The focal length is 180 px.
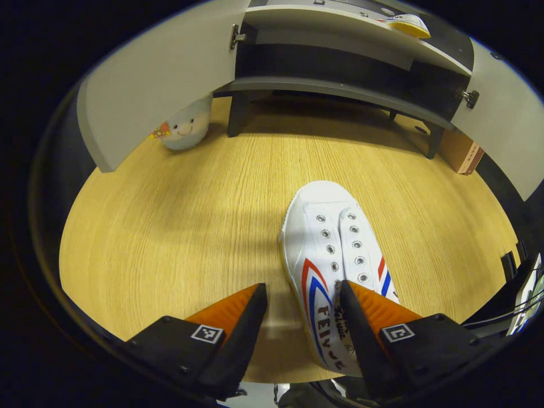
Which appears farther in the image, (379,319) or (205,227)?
(205,227)

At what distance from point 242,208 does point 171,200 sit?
0.113m

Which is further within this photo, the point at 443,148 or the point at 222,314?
the point at 443,148

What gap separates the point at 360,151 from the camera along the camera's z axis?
1.001ft

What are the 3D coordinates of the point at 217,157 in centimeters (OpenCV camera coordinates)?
(-9.6, -8.9, 29.2)

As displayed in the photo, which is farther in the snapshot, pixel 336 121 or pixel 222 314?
pixel 336 121

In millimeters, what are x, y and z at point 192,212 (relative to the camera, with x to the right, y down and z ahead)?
(-105, 13, 224)

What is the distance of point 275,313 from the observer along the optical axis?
0.148m

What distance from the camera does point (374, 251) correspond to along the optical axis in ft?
0.510

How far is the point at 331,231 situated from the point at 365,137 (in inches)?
11.73

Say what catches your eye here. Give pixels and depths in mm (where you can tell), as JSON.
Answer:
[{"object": "wooden floor", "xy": [167, 226], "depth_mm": 211}, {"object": "shoe cabinet", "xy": [336, 85]}]

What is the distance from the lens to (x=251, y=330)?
9.1 cm

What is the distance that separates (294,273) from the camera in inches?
5.93

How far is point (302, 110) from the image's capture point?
1.382 feet

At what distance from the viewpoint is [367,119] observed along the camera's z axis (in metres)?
0.413

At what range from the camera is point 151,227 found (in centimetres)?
21.1

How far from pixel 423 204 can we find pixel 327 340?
27.3cm

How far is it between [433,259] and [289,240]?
0.694 feet
